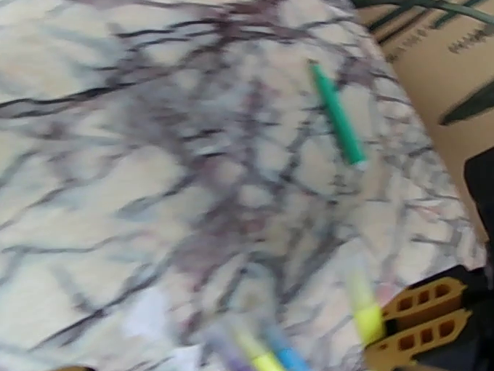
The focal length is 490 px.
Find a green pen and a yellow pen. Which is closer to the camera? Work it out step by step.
Green pen: at (354, 155), depth ≈ 46.9 cm
Yellow pen: at (257, 353), depth ≈ 29.5 cm
Comparison: 29.5 < 46.9
Closer: yellow pen
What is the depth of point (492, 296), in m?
0.233
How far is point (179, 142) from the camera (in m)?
0.335
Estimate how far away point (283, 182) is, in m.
0.394
